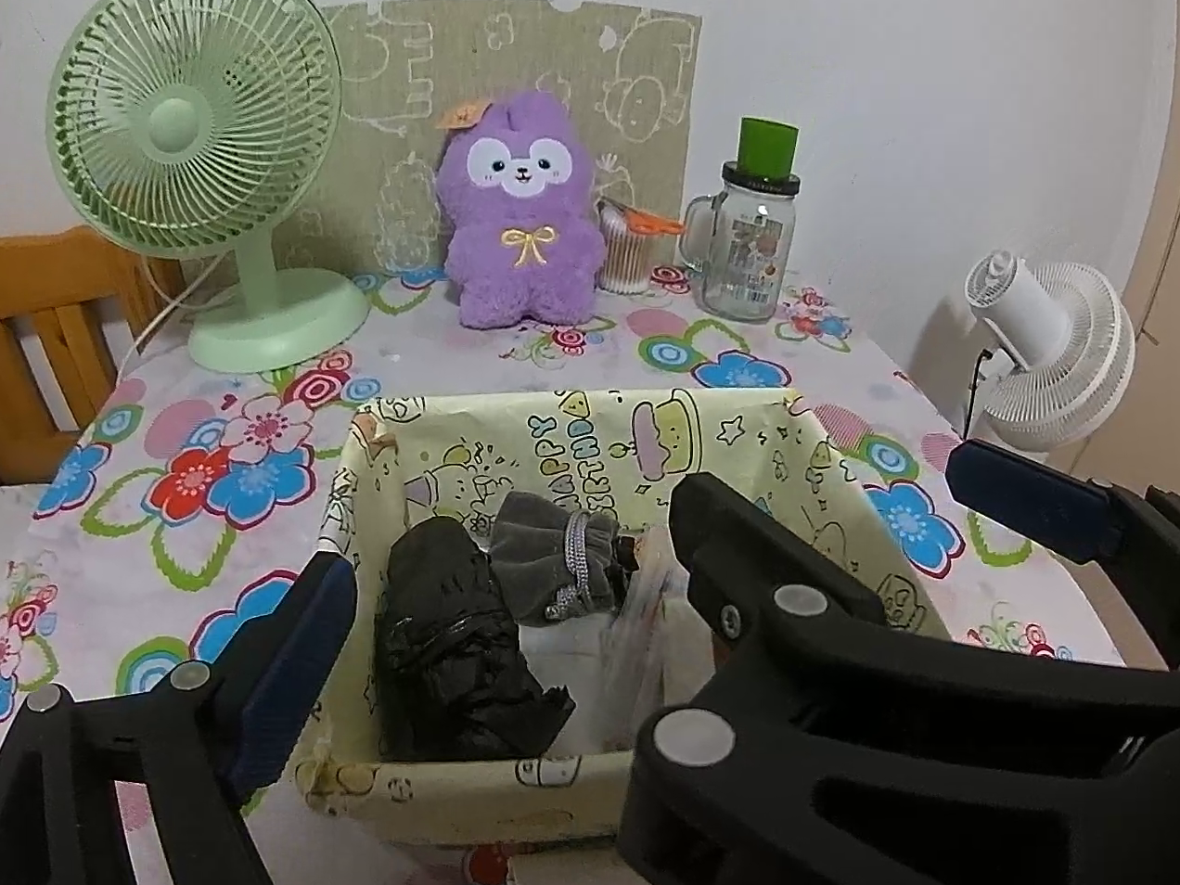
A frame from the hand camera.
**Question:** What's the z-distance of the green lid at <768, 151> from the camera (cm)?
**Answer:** 42.9 cm

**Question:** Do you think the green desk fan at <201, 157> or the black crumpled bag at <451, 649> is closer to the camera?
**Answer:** the black crumpled bag

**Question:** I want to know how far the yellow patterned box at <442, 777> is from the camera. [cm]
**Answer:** 11.0 cm

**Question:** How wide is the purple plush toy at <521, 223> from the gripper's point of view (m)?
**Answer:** 0.130 m

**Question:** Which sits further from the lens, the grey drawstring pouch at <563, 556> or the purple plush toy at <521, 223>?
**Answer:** the purple plush toy

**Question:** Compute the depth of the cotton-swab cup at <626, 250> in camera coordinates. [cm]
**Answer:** 52.4 cm

